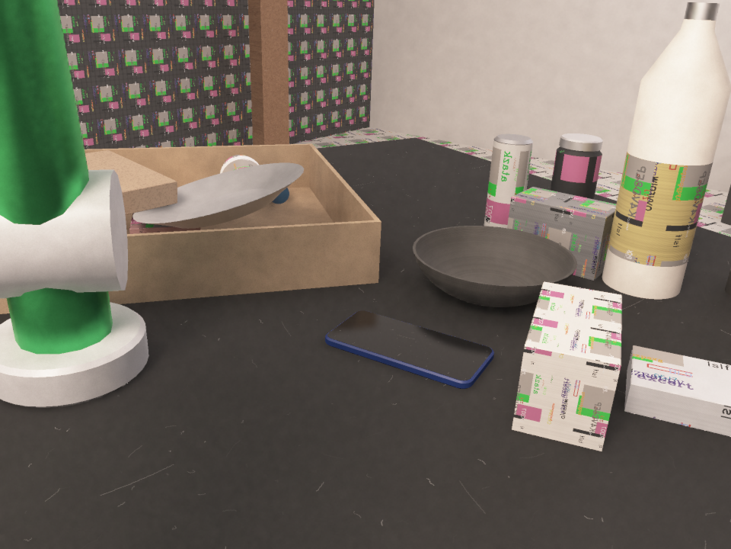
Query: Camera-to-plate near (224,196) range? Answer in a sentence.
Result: I'd say 86.7 centimeters.
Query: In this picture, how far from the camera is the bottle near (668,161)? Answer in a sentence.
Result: It's roughly 67.7 centimeters from the lens.
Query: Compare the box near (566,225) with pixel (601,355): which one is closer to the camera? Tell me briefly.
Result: Closer: pixel (601,355)
